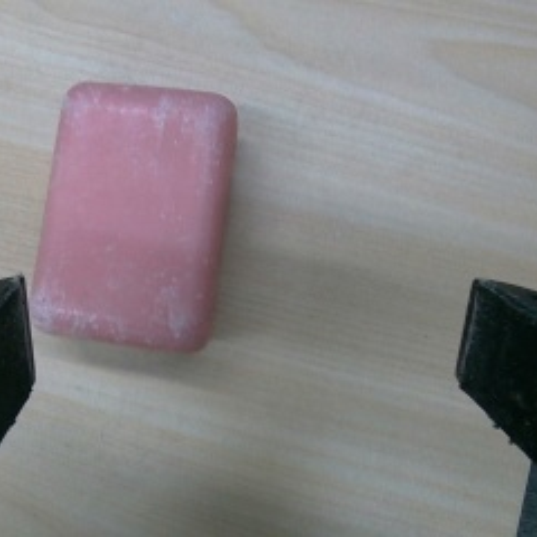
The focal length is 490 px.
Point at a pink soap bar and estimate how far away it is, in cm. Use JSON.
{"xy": [137, 215], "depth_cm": 13.8}
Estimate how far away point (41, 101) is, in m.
0.17
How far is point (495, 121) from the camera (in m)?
0.16
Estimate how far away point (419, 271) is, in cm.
16.0
